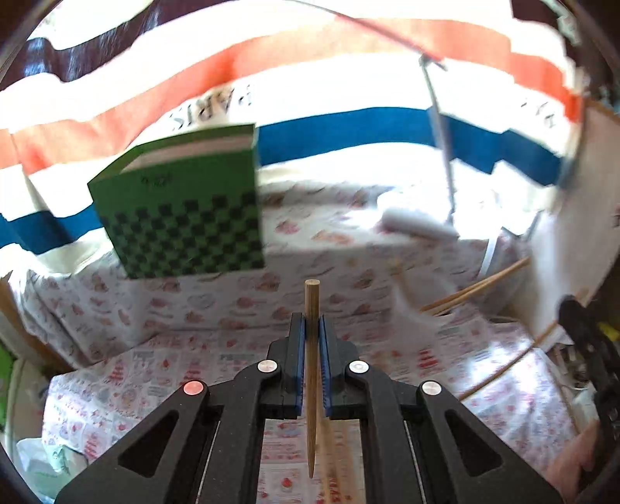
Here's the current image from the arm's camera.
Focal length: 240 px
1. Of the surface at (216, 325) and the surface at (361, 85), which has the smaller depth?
the surface at (361, 85)
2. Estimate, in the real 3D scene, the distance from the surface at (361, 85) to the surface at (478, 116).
16 cm
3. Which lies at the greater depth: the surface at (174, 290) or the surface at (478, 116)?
the surface at (174, 290)
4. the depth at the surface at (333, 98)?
27 cm
